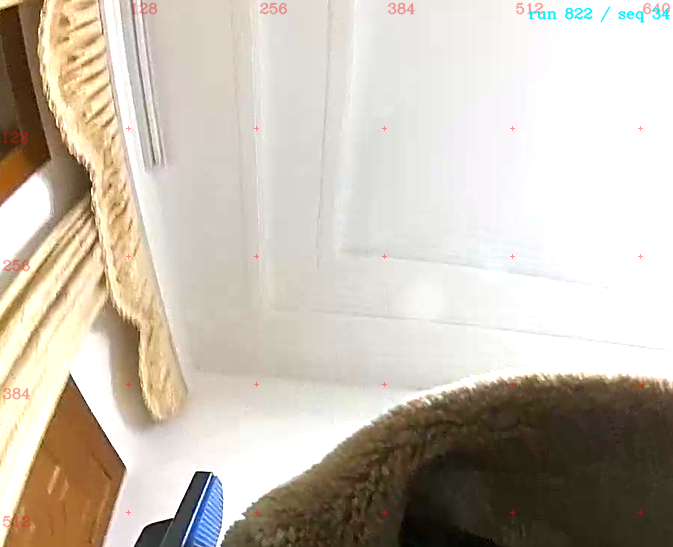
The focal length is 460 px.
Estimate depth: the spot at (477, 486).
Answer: 0.075 meters
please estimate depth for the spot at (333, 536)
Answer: 0.068 meters
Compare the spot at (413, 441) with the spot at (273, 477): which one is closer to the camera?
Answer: The spot at (413, 441)
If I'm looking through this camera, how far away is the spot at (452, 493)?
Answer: 0.076 meters
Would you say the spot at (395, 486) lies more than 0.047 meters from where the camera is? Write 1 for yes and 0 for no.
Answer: 1
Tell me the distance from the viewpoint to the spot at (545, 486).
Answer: 0.072 meters
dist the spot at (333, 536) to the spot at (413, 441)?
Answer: 0.022 meters
